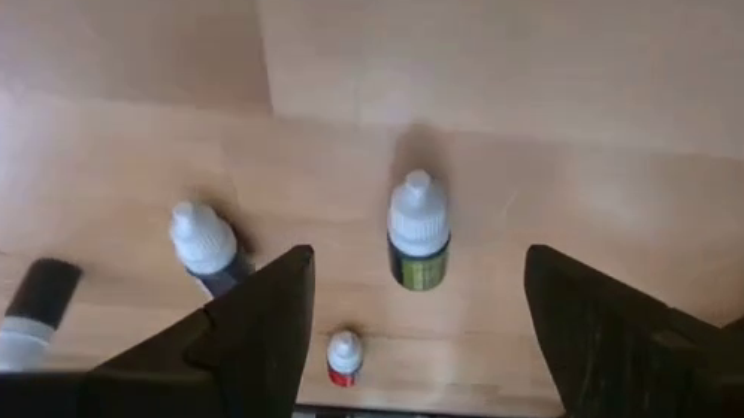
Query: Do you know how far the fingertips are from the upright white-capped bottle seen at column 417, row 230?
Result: 2.0 cm
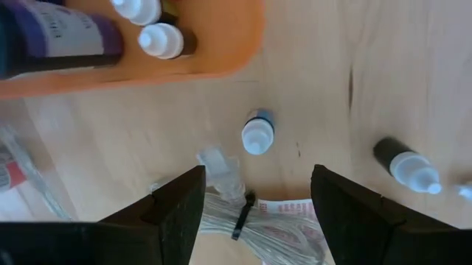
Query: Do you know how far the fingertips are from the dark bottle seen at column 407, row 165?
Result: 8.4 cm
